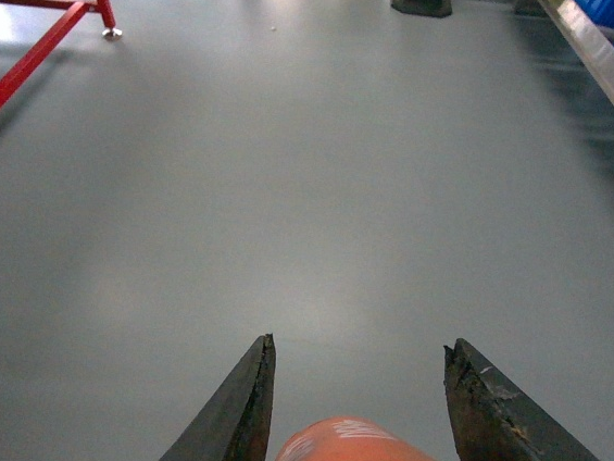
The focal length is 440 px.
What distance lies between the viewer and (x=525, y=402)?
0.250 feet

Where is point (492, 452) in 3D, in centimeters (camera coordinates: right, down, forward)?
(3.2, 3.9, 7.4)

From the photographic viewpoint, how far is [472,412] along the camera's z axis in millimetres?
83

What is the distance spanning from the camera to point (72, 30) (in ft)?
6.675

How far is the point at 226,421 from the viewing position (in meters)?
0.072

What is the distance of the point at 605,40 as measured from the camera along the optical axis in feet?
5.008

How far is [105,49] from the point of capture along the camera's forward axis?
195.1 cm

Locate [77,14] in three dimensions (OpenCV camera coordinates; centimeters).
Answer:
(-98.8, -93.1, 188.4)

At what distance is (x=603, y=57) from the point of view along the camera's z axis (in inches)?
60.12

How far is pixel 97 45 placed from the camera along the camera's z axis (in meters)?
1.973

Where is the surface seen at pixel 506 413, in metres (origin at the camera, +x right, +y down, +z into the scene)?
(0.033, 0.031, 0.072)

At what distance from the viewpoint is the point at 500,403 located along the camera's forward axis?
7.4 cm
